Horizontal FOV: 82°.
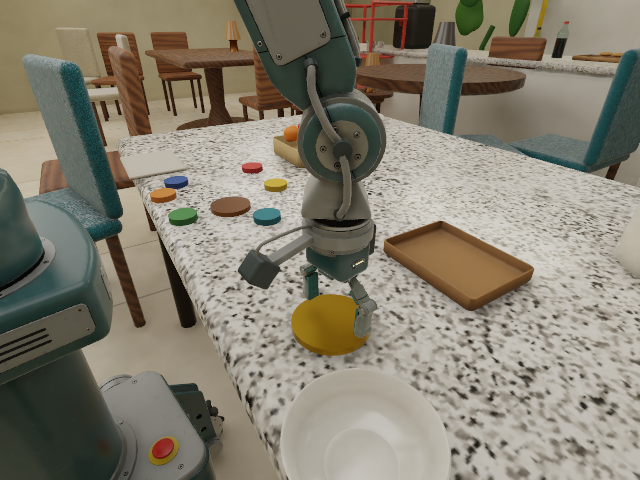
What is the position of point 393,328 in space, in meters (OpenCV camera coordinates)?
(0.086, 0.104, 0.433)

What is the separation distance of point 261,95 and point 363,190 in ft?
9.761

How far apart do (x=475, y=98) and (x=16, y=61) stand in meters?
5.767

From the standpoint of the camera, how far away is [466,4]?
395.1 centimetres

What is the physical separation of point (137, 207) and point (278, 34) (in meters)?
2.540

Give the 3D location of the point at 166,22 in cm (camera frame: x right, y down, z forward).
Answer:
(-232.6, -329.6, 558.8)

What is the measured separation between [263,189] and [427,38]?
410.5 cm

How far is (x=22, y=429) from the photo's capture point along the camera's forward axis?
1.376 feet

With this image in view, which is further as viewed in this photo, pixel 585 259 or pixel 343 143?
pixel 585 259

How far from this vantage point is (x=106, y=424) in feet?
1.790

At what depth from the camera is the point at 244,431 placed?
44.12 inches

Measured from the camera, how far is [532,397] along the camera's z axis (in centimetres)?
35.3

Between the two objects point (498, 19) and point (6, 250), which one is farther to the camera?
point (498, 19)

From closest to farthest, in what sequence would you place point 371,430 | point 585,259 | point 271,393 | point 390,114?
point 371,430
point 271,393
point 585,259
point 390,114

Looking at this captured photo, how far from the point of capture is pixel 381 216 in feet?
2.246

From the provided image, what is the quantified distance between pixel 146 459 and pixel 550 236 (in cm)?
76.1

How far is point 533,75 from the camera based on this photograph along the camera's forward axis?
2.841 metres

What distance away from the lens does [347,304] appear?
17.96 inches

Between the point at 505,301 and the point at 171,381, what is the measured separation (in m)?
1.175

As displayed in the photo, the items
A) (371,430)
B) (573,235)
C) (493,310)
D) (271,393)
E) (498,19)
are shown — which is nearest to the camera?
(371,430)

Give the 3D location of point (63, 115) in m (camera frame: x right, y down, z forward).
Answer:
(-0.806, -0.391, 1.159)

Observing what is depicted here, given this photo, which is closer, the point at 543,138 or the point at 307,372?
the point at 307,372

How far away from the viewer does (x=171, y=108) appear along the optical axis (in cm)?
540.9
